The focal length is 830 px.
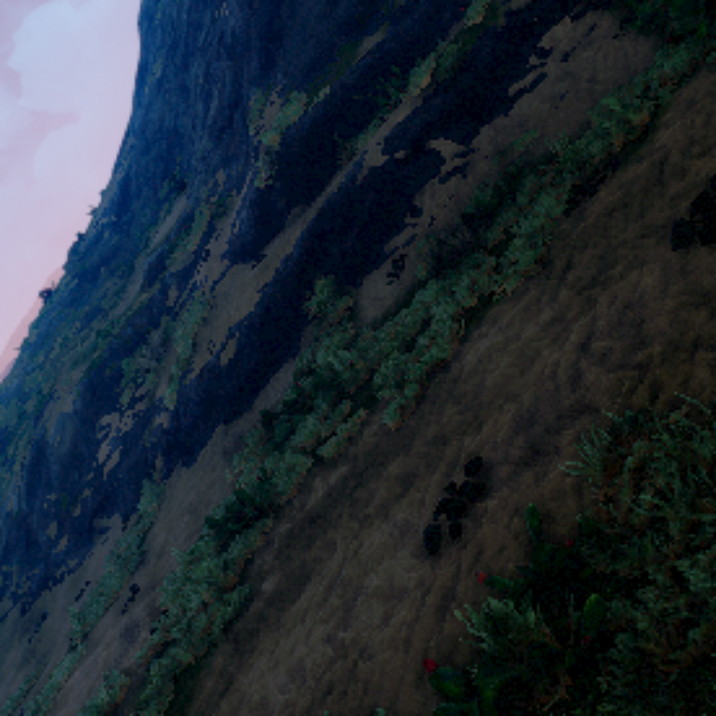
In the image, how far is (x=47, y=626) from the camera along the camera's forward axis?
2079 centimetres

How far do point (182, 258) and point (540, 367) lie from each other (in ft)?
59.4

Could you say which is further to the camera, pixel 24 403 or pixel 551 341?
pixel 24 403

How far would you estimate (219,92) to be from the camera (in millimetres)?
23475

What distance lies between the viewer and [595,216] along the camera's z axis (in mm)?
7153

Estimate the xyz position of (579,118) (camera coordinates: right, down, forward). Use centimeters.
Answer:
(272, -295, 974)

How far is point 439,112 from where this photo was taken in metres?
12.8

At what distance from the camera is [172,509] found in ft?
53.7

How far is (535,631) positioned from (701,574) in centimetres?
78

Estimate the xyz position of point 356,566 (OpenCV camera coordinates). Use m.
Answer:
(0.01, 1.55, 6.55)

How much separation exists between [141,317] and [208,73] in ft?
26.9

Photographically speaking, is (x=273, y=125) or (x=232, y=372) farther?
(x=273, y=125)

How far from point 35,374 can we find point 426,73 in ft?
83.6

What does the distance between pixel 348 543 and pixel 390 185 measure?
7576 millimetres

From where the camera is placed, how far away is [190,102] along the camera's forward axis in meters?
30.8

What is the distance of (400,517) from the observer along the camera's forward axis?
639cm

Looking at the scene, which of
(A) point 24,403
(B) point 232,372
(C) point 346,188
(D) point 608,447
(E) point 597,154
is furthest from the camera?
(A) point 24,403

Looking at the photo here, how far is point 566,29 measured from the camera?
11079 mm

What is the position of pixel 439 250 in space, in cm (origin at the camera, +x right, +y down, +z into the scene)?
(107, -142, 1057)

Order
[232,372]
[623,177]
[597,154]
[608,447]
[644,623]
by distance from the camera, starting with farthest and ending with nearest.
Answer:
[232,372]
[597,154]
[623,177]
[608,447]
[644,623]

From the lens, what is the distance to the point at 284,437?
1195cm

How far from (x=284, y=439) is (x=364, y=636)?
647 cm
